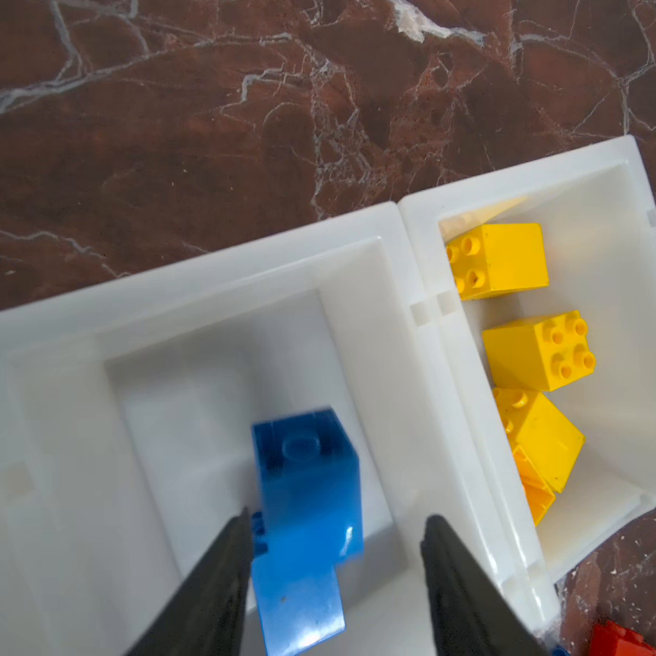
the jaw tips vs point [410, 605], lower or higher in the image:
higher
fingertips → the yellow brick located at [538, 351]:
13.7 centimetres
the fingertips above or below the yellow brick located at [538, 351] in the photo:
below
